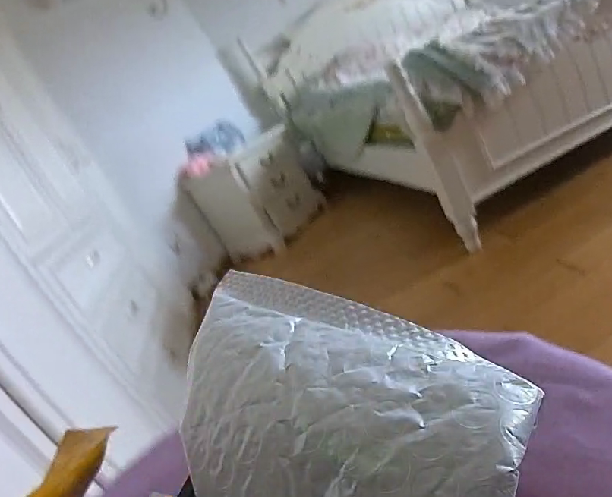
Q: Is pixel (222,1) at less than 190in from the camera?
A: Yes.
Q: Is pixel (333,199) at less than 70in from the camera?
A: No.
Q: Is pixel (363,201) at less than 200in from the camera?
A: Yes.
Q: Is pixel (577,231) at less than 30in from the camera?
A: No.
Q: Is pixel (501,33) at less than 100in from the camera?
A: Yes.
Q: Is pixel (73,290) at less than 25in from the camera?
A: No.
